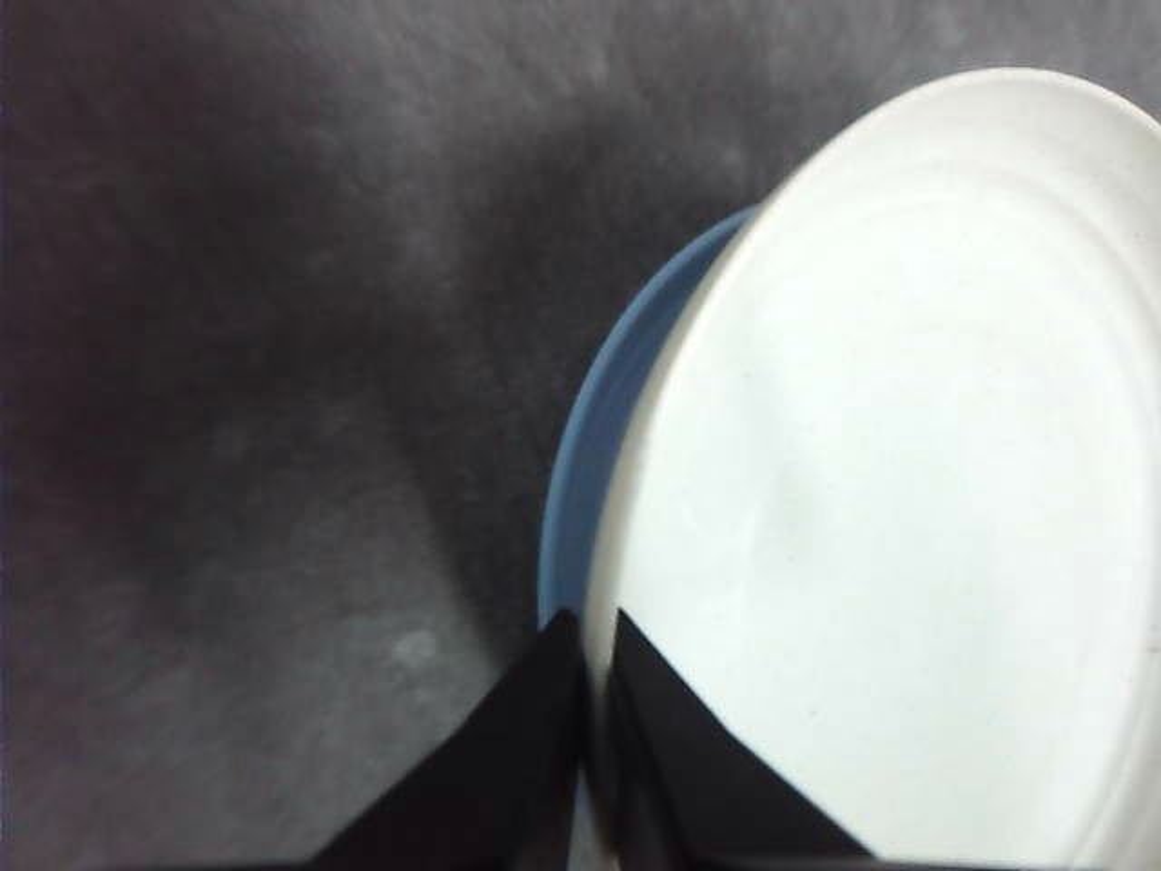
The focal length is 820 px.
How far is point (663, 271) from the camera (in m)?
0.216
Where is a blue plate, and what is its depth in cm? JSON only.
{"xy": [599, 389], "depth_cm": 20.6}
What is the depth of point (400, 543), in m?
0.183
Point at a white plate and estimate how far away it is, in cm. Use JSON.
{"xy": [880, 527], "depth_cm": 15.7}
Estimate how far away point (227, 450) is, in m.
0.170
